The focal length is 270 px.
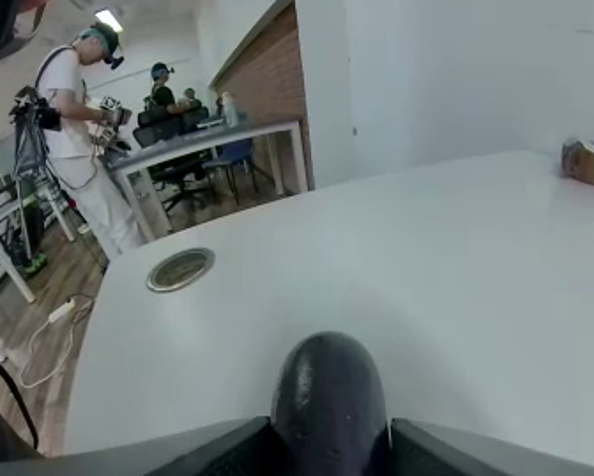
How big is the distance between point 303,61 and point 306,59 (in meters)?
0.038

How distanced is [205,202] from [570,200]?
368.2cm

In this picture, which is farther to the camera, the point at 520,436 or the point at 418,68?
the point at 418,68

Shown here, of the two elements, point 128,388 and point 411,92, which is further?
point 411,92

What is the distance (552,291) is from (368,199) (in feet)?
0.755

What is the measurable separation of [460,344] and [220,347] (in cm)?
15.6

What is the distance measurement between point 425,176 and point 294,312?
0.325 meters

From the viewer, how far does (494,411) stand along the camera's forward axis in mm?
95

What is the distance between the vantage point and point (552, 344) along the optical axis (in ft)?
0.383

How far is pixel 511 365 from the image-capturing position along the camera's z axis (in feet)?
0.372

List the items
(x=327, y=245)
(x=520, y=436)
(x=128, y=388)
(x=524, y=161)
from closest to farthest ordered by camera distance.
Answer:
1. (x=520, y=436)
2. (x=128, y=388)
3. (x=327, y=245)
4. (x=524, y=161)

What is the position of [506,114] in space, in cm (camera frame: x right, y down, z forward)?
(52.9, -35.1, 56.9)

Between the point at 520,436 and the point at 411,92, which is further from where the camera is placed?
the point at 411,92

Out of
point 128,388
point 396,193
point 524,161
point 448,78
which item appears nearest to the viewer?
point 128,388

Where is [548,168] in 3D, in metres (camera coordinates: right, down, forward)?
(0.484, -0.161, 0.400)

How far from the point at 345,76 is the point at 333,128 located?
24.9 centimetres

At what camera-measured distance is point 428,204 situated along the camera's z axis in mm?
306

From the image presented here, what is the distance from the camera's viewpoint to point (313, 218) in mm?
309

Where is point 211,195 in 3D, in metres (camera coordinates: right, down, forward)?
(-1.204, -0.613, 3.789)

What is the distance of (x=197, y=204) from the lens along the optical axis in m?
3.591

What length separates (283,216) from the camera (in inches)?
12.82

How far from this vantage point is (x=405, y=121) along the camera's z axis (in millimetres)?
954

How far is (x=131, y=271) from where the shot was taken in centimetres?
28.0
